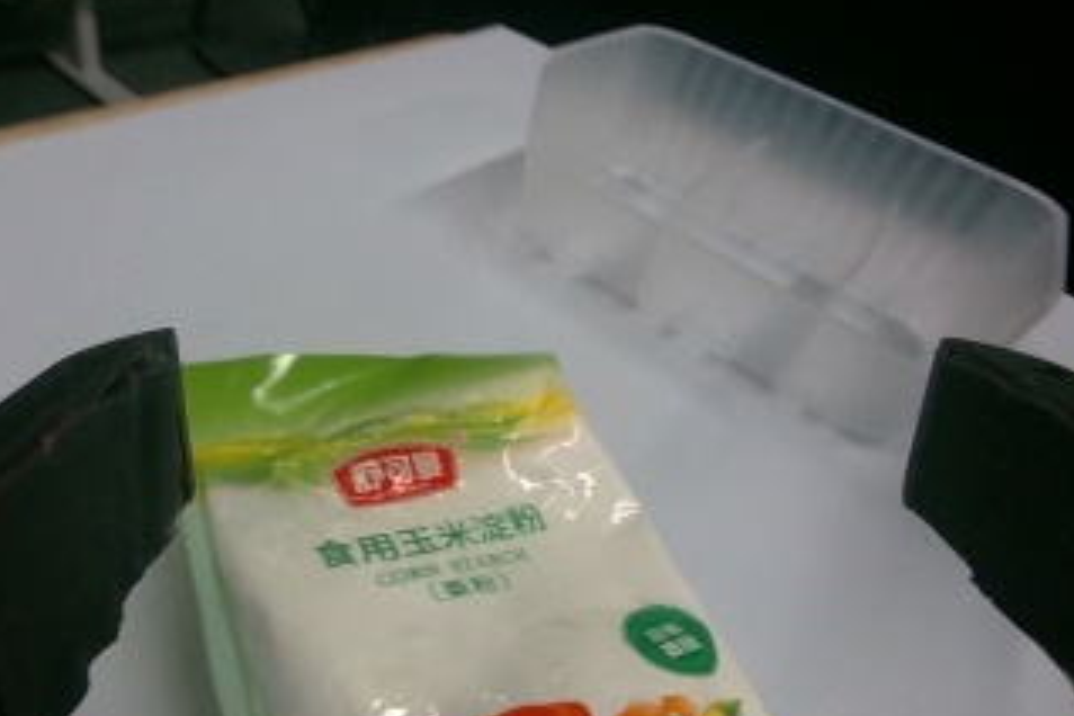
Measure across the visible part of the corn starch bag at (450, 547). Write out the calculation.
True size ≈ 13.5 cm
Opposite edges: (190, 547), (660, 547)
Apparent size = 660 - 190 = 470 px
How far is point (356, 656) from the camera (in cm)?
16.8
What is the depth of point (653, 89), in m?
0.43
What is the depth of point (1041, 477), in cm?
6.9
